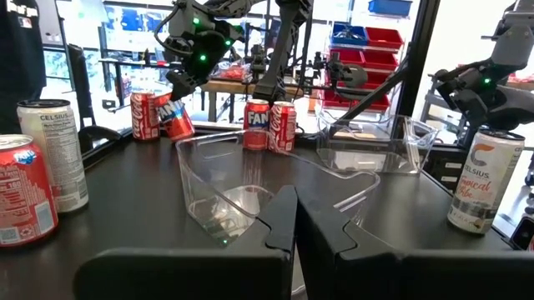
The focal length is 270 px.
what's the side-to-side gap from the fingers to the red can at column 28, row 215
left by 290 mm
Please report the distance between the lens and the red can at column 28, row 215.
310 mm
